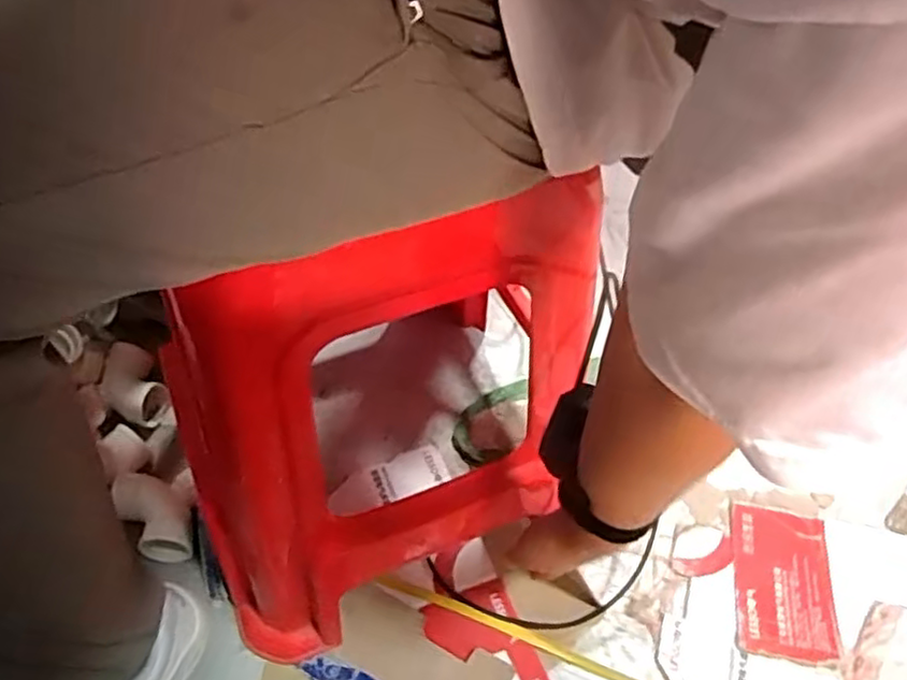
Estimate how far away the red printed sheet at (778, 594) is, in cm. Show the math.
Edge pixels: (779, 510), (791, 661)
Real size ≈ 16.3 cm
Apparent size = sqrt((791 - 779)^2 + (661 - 510)^2) = 151 px
Focal length ≈ 700 px
Distance from the camera = focal length * real size / apparent size = 700 * 16.3 / 151 = 75.6 cm
